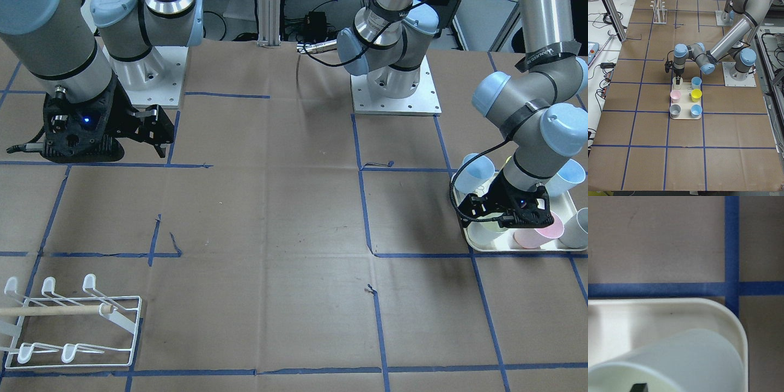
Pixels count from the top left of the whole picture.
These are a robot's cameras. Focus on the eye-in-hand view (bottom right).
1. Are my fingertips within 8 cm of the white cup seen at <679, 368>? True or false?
true
